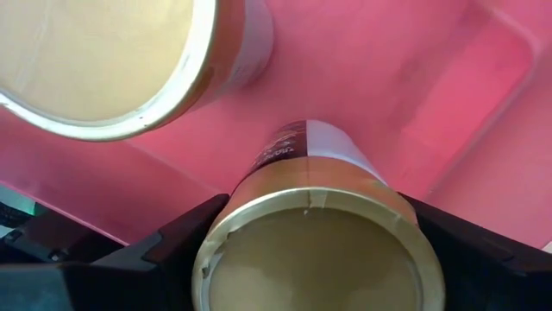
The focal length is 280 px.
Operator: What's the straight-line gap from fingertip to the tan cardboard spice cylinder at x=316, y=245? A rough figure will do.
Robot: 0.04 metres from the fingertips.
